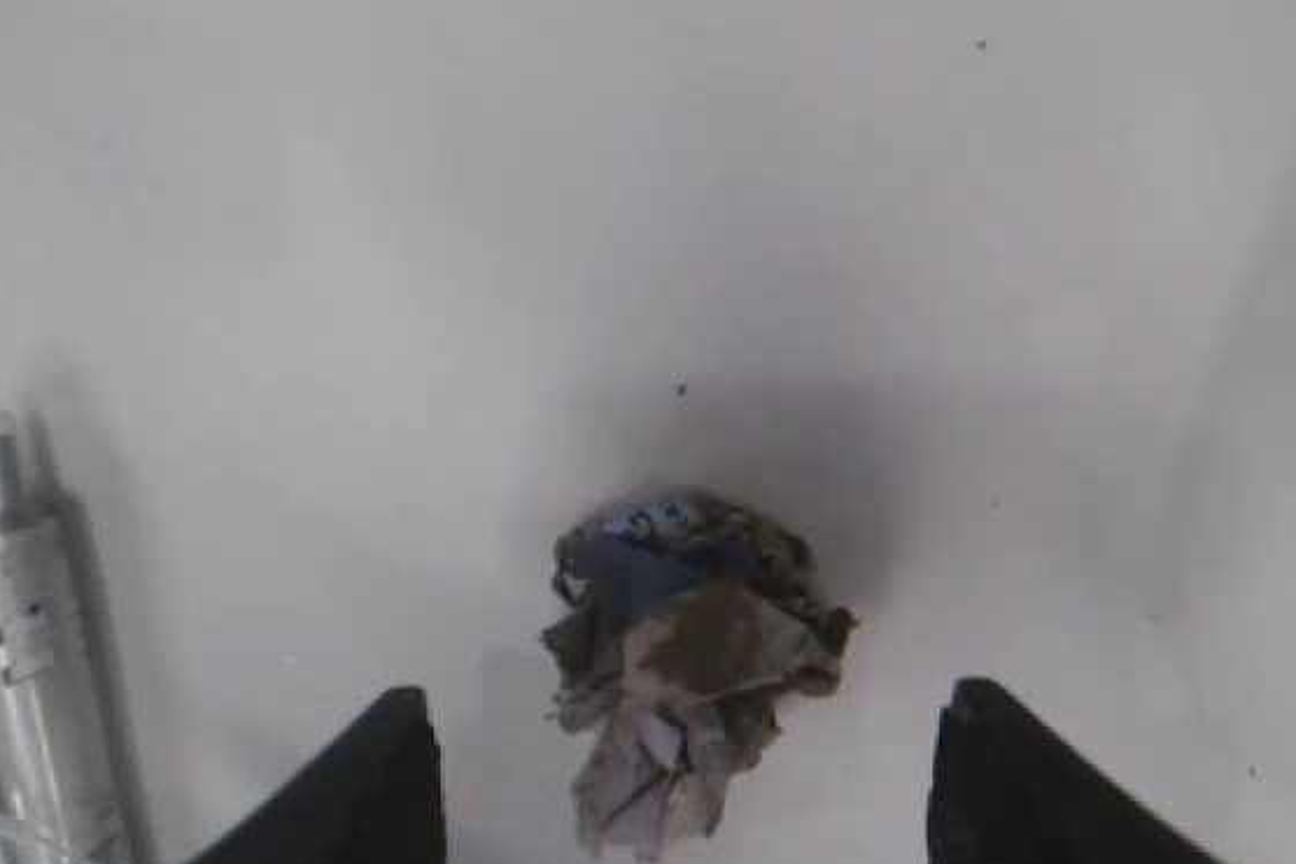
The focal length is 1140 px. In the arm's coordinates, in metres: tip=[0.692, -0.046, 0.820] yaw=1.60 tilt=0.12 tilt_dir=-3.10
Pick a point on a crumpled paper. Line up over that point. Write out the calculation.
Crumpled paper: pixel (688, 664)
Going straight down, the gripper lands at: (681, 710)
Gap right in the picture: about 0.000 m
Gap up in the picture: about 0.004 m
Picture right, in the arm's axes = (cos(yaw), sin(yaw)) = (cos(1.60), sin(1.60)) = (-0.029, 1.000)
Picture up, in the arm's axes = (-sin(yaw), cos(yaw)) = (-1.000, -0.029)
Move = gap right * picture right + gap up * picture up = 0.000 * (-0.029, 1.000) + 0.004 * (-1.000, -0.029) = (-0.004, 0.000) m
Target = tip + move = (0.692, -0.046) + (-0.004, 0.000) = (0.688, -0.046) m
Distance to move = sqrt((-0.004)^2 + 0.000^2) = 0.004 m
Already lined up (within 0.02 m)? 0.004 < 0.02, so yes
